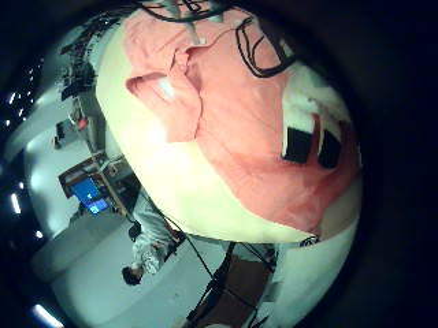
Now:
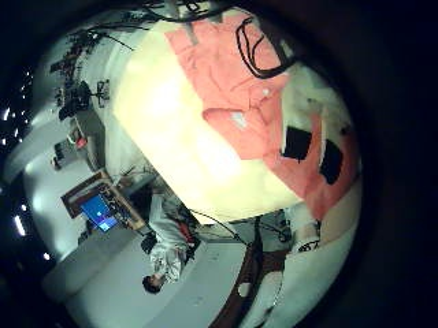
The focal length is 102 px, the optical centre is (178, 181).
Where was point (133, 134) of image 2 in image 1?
[107, 118]
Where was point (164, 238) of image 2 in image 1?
[147, 230]
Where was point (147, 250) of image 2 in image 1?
[133, 238]
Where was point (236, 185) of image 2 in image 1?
[206, 197]
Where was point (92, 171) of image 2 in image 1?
[91, 152]
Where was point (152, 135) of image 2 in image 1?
[119, 119]
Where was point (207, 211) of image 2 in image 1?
[176, 220]
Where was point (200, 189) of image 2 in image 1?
[165, 191]
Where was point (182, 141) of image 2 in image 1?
[142, 126]
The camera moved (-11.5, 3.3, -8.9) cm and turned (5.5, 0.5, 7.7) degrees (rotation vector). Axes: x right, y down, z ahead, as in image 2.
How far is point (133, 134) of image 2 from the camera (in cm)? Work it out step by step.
Match in image 1: (107, 118)
Lens distortion: too large to triangulate
Estimated depth ≈ 43.3 cm
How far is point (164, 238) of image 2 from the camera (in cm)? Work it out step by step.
Match in image 1: (147, 230)
Lens distortion: too large to triangulate
Estimated depth ≈ 107.1 cm
